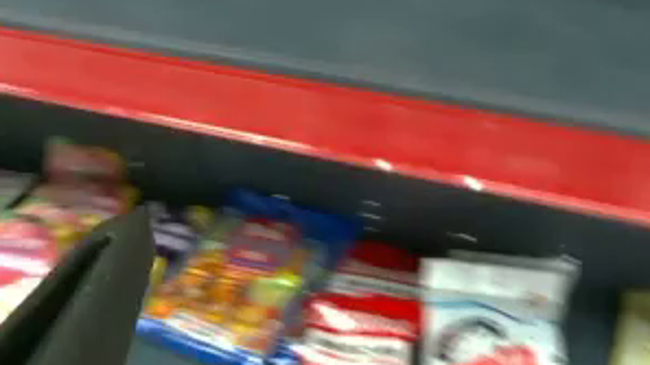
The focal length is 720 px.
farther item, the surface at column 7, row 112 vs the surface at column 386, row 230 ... the surface at column 7, row 112
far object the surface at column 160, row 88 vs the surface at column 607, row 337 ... the surface at column 607, row 337
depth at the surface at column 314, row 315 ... 751 mm
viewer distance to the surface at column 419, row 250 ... 879 mm
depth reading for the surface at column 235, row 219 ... 878 mm
